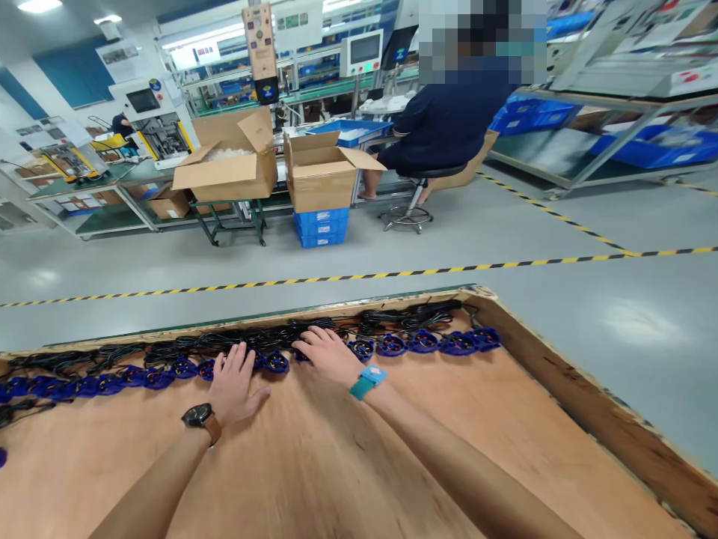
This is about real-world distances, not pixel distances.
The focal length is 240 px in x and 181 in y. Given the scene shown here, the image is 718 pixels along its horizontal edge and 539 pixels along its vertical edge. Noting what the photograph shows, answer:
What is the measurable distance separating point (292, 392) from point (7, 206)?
4432 millimetres

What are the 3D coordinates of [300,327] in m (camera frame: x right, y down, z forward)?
(-0.121, 0.173, 0.535)

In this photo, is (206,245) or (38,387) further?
(206,245)

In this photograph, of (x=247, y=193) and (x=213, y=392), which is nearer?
(x=213, y=392)

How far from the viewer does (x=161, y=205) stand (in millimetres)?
1786

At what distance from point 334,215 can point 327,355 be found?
1.52 m

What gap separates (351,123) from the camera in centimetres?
210.4

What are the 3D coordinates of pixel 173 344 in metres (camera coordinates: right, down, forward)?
(-0.434, 0.257, 0.467)

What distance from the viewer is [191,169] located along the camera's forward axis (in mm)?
1163

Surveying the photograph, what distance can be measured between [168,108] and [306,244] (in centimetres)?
170.9

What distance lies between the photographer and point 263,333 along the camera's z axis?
0.52m

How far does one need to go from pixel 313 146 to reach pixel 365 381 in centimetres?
186.5

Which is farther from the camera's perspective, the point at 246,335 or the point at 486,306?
the point at 486,306

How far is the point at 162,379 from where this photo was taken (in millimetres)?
387

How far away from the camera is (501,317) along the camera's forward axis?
0.65 metres

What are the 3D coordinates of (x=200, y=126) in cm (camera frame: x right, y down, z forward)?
(-100.2, -131.9, 133.9)

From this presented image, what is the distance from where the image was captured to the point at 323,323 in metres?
0.57

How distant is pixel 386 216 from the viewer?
7.887 ft

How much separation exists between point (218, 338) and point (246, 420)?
0.685 feet

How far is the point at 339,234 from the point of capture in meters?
1.99

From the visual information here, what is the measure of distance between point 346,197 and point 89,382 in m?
1.68
